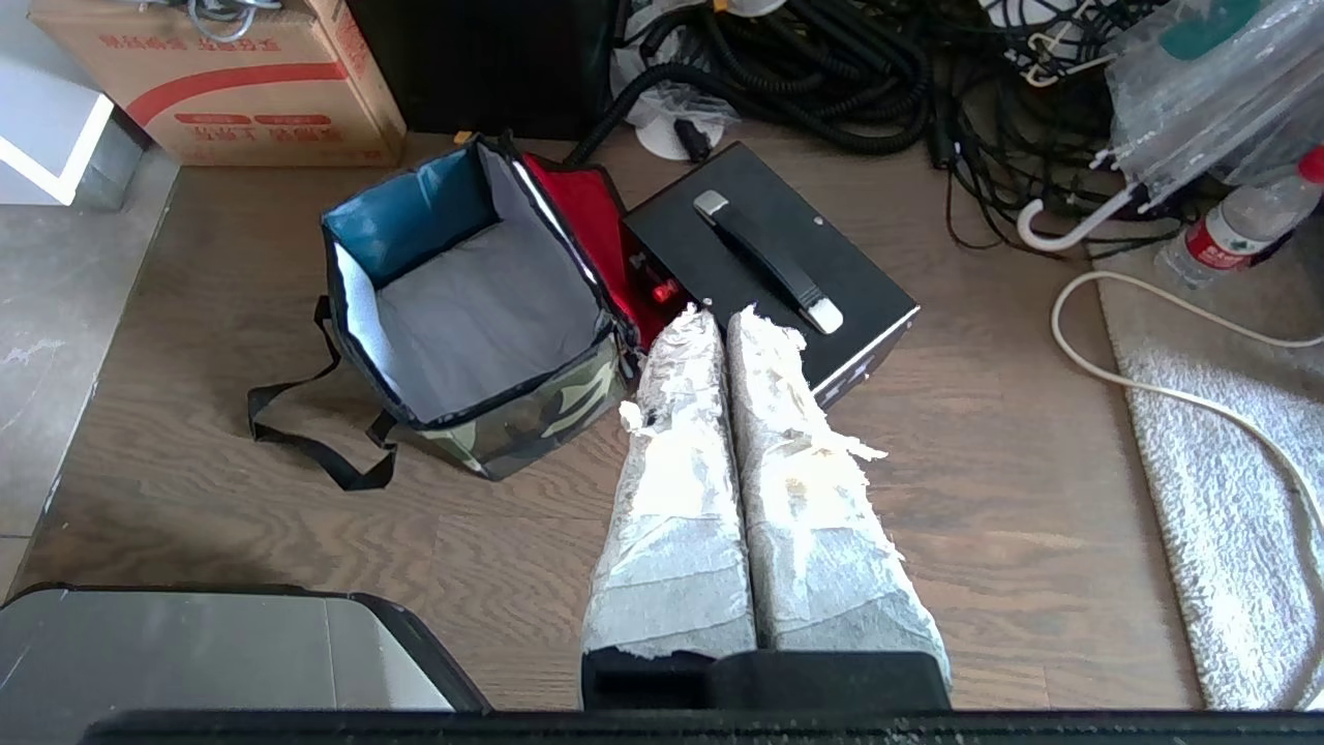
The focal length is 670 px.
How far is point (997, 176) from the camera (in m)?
0.858
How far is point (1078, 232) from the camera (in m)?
0.784
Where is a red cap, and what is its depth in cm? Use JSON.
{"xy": [1312, 164], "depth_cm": 61.8}
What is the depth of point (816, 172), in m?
0.879
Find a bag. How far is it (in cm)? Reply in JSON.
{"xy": [493, 329], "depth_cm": 79.3}
